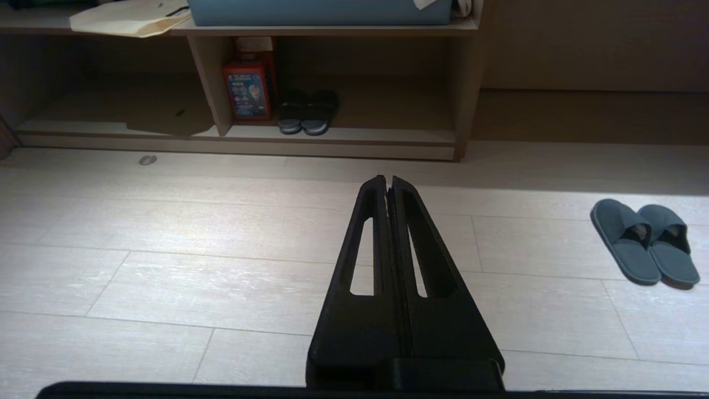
camera distance: the slippers seen at (645, 241) less than the spot at (42, 76)? Return a boolean.

true

Seen from the camera, which is farther off, the spot at (487, 296) or the spot at (618, 67)?

the spot at (618, 67)

Where along the depth axis is the spot at (112, 233), counting from the camera? Use mm.

approx. 1014 mm

Report the depth value at the spot at (329, 108). Use mm.

approx. 1294 mm

Does the gap between the lens and the spot at (499, 92) exceed 700 mm? Return a boolean.

true

Judge whether the spot at (544, 211) lies more than 600 mm away from the camera. Return a boolean.

true

